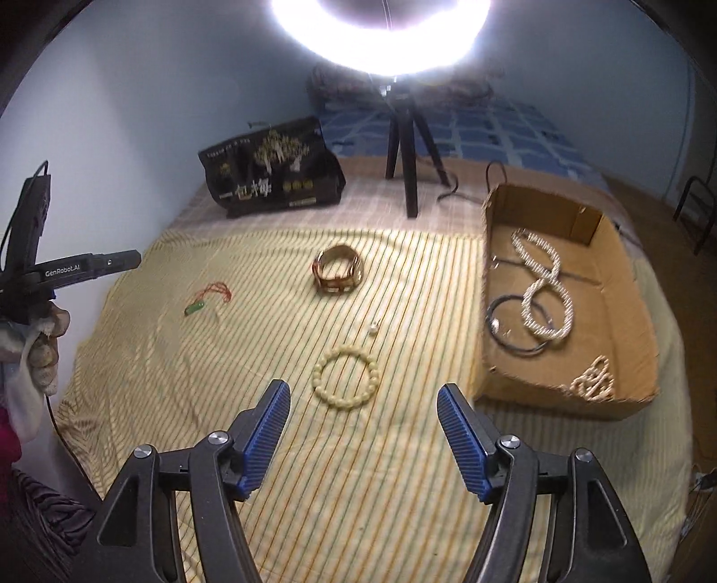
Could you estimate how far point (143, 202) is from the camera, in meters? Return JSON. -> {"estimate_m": 0.437}
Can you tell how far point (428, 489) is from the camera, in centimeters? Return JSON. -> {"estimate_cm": 17.5}
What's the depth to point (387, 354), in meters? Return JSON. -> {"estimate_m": 0.249}
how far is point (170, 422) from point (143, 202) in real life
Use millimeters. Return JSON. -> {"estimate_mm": 498}
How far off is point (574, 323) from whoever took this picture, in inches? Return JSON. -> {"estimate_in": 8.8}
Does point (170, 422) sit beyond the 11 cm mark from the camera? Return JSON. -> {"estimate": true}
